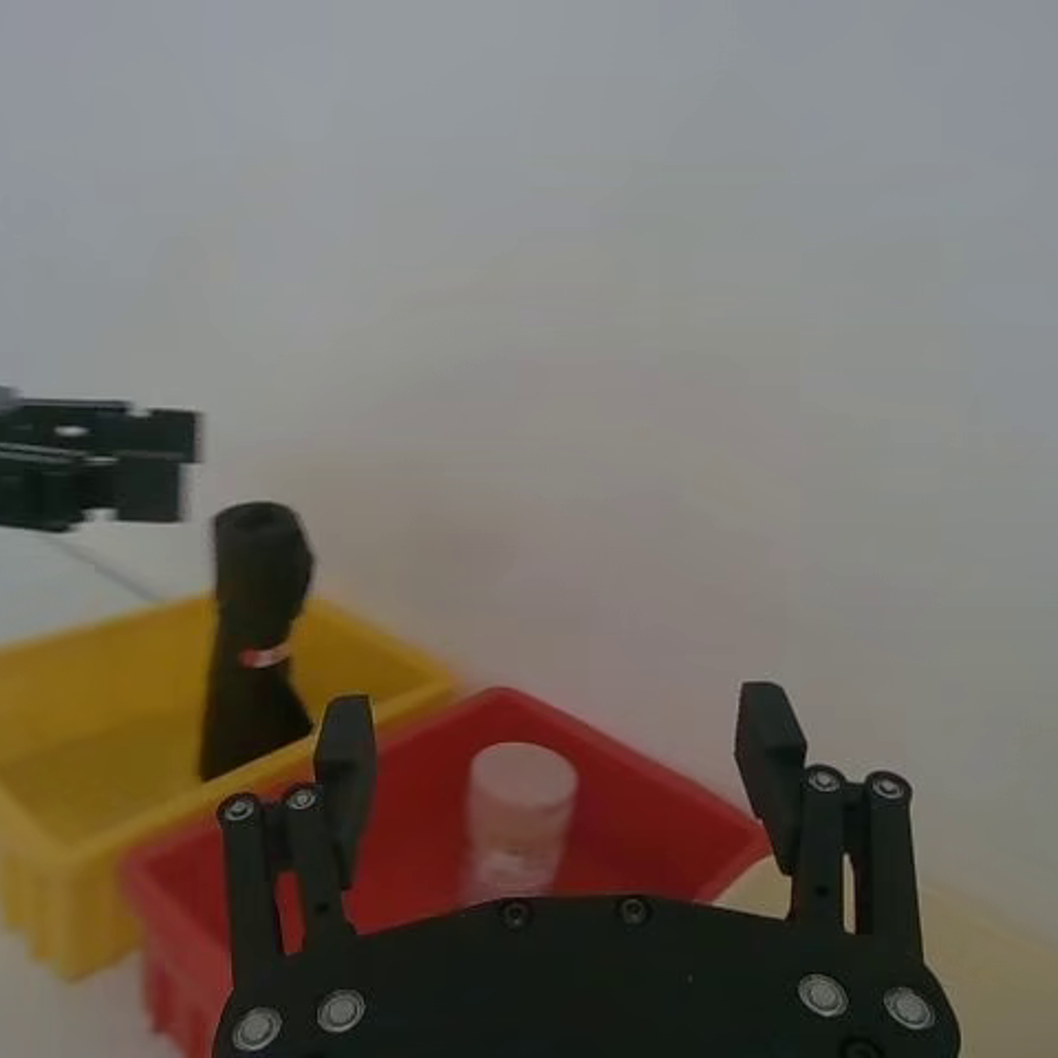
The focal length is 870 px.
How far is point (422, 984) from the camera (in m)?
0.104
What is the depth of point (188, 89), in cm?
57.3
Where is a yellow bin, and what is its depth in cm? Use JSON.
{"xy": [49, 748], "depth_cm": 48.7}
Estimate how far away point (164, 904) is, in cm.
31.4
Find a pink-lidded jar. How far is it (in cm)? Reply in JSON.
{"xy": [521, 781], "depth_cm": 40.2}
